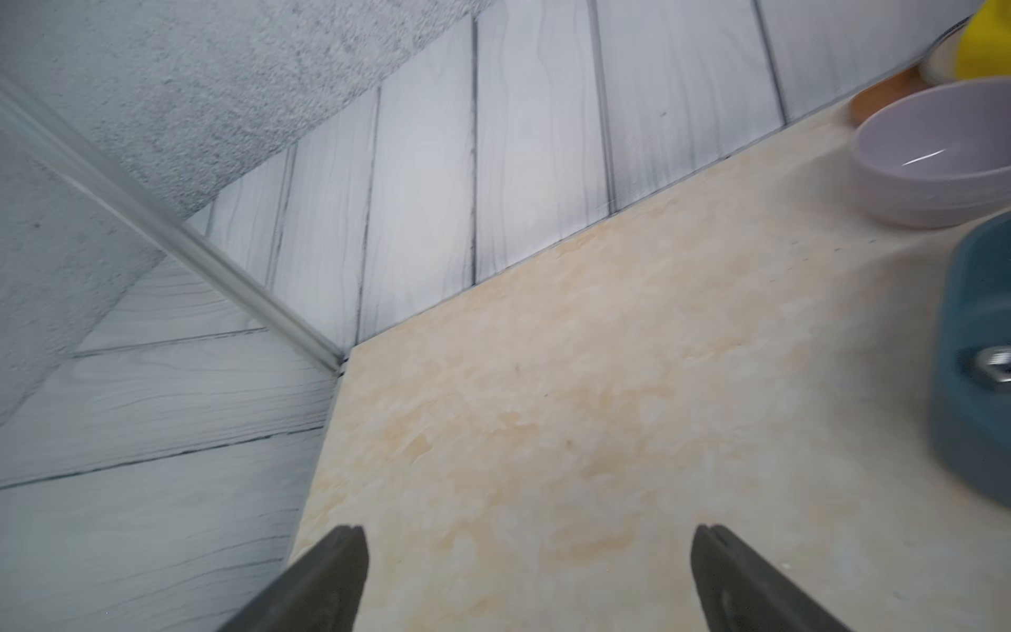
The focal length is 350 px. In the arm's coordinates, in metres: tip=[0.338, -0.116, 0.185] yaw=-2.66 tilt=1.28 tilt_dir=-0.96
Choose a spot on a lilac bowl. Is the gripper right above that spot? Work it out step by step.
Lilac bowl: at (932, 150)
Spot straight below the gripper: (634, 629)
Error right in the picture ≈ 0.309 m
Error up in the picture ≈ 0.268 m
Picture right, in the arm's axes = (cos(yaw), sin(yaw)) = (cos(-2.66), sin(-2.66)) = (-0.886, -0.463)
Picture up, in the arm's axes = (-sin(yaw), cos(yaw)) = (0.463, -0.886)
Move = error right · picture right + error up · picture up = 0.309 · (-0.886, -0.463) + 0.268 · (0.463, -0.886) = (-0.150, -0.381) m
Target = tip + move = (0.338, -0.116) + (-0.150, -0.381) = (0.188, -0.497) m
Distance to move = √((-0.150)² + (-0.381)²) = 0.409 m
Lined up (within 0.02 m)? 0.409 ≥ 0.02, so no
